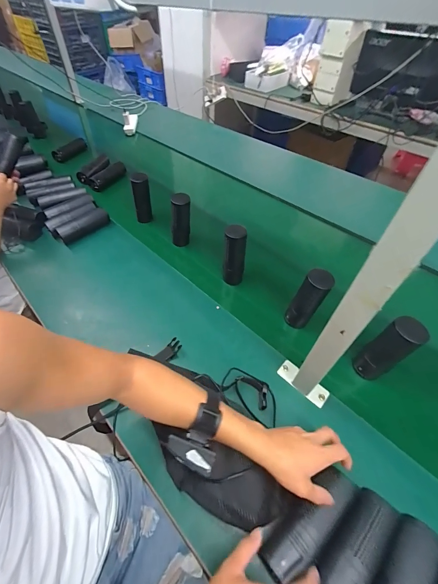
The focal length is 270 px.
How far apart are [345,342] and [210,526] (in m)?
0.366

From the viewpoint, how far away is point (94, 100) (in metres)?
1.467

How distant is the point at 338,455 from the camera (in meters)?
0.436

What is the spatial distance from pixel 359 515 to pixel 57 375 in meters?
0.465

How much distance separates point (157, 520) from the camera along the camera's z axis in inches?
18.32

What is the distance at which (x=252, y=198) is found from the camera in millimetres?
1068

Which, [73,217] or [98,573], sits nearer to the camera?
[98,573]

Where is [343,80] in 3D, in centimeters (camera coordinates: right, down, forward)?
(68.2, -118.0, 143.3)

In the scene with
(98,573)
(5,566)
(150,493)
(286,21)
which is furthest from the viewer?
(286,21)

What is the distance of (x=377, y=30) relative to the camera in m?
1.268

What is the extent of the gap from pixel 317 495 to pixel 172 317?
44.6 centimetres

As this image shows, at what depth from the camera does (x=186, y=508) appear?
0.492m

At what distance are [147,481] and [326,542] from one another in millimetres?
285

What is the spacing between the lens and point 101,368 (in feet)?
1.088

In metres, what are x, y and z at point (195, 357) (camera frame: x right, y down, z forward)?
(-0.057, 0.138, 0.620)

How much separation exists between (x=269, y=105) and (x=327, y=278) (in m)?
1.665

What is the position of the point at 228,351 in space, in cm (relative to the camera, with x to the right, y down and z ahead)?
(1.7, 12.3, 62.2)

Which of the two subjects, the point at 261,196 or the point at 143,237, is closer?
the point at 143,237

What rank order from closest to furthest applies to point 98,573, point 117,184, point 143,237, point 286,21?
point 98,573 < point 143,237 < point 117,184 < point 286,21

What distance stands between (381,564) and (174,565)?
292 mm

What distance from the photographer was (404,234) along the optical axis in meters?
0.261

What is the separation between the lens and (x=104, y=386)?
0.343 metres

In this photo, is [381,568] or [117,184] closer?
[381,568]
